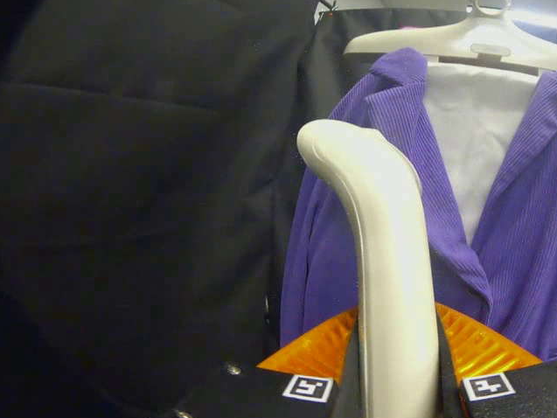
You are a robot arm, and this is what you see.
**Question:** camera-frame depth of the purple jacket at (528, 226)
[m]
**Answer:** 0.19 meters

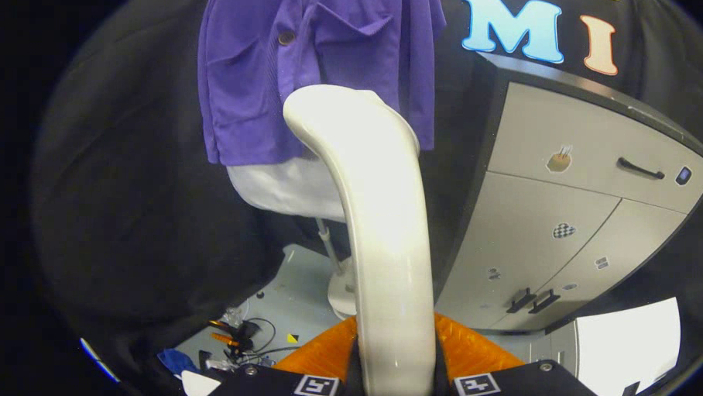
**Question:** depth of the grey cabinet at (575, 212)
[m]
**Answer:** 0.29 meters

